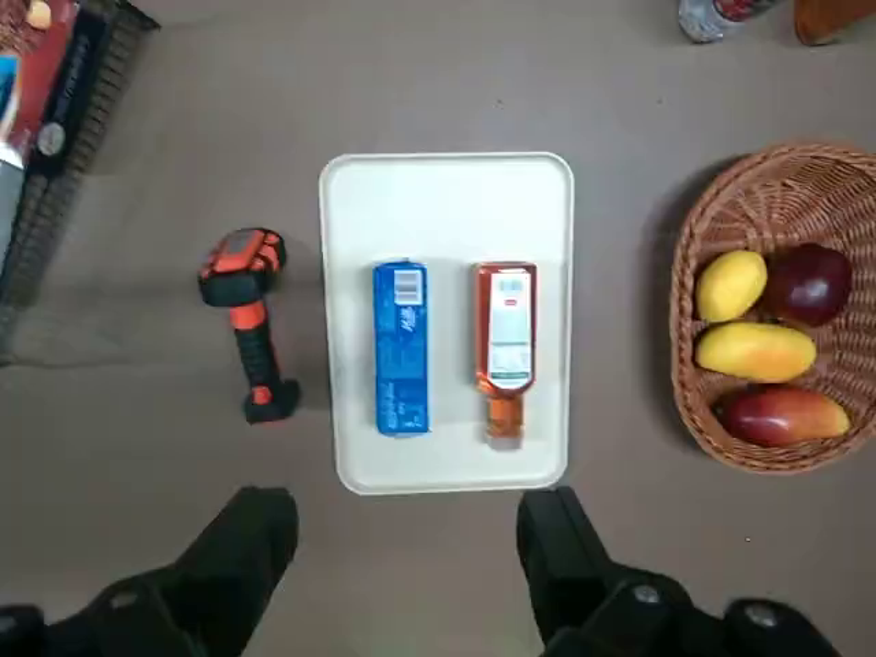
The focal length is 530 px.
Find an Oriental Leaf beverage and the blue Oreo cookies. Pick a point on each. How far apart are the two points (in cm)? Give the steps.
Oriental Leaf beverage: pixel (504, 349), depth ≈ 53.1 cm
Blue Oreo cookies: pixel (401, 344), depth ≈ 53.0 cm
Offset across the image ≈ 10.3 cm
Depth offset = 53.1 - 53.0 = 0.1 cm
Distance = sqrt(offset across the image^2 + depth offset^2) = sqrt(10.3^2 + 0.1^2) = 10.3 cm
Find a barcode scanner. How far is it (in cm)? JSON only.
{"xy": [249, 316], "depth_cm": 49.1}
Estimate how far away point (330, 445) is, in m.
0.609
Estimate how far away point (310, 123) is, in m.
0.538
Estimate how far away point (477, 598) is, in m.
0.656
